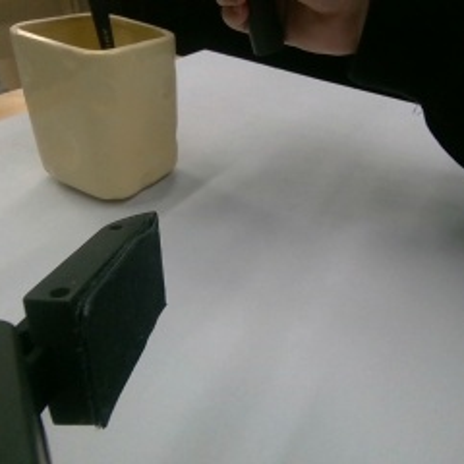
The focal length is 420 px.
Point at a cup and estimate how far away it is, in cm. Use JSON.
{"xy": [101, 91], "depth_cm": 25.8}
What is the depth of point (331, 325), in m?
0.249
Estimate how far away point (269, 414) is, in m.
0.201
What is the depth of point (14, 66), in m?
1.972
